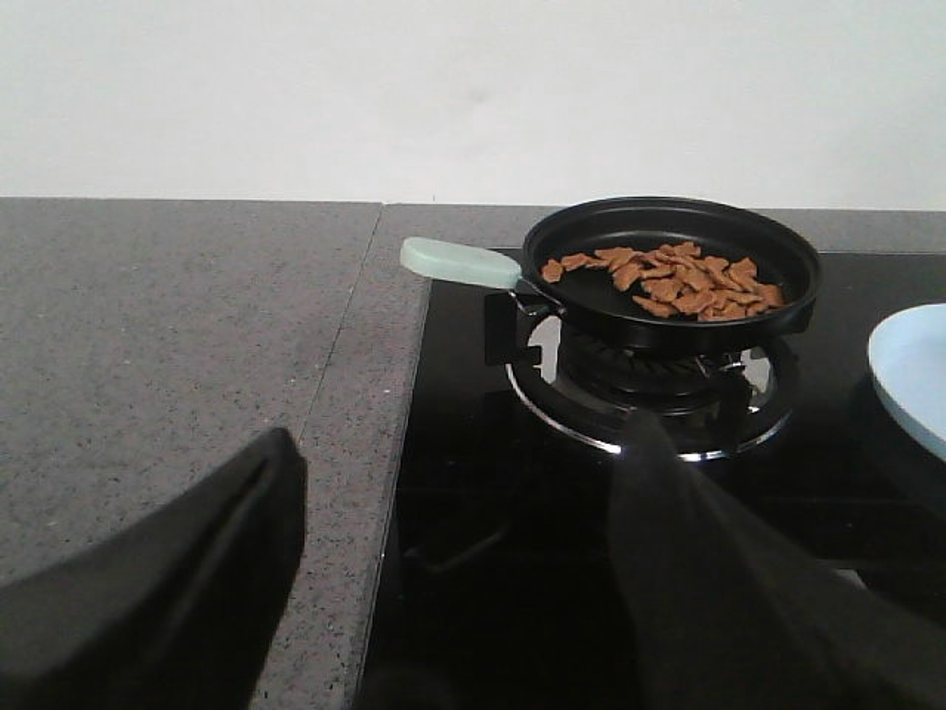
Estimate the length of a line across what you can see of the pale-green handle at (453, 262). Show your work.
Actual span ≈ 6.3 cm
Endpoints: (400, 253), (521, 275)
Span in the image = √((521 - 400)² + (275 - 253)²) = 123 px
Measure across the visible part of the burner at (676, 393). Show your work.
Actual span ≈ 16.2 cm
Endpoints: (509, 375), (790, 406)
Span in the image = √((790 - 509)² + (406 - 375)²) = 283 px
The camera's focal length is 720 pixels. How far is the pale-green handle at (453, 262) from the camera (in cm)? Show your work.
Depth = focal length · actual span / span in the image = 720 · 6.3 / 123 = 36.9 cm
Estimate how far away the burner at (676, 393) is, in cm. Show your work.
Depth = focal length · actual span / span in the image = 720 · 16.2 / 283 = 41.2 cm
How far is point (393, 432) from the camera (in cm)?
42.1
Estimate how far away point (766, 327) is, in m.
0.35
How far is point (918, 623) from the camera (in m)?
0.07
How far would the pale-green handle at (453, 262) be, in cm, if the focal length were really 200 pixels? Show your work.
Depth = focal length · actual span / span in the image = 200 · 6.3 / 123 = 10.2 cm
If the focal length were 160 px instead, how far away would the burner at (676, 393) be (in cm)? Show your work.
Depth = focal length · actual span / span in the image = 160 · 16.2 / 283 = 9.2 cm
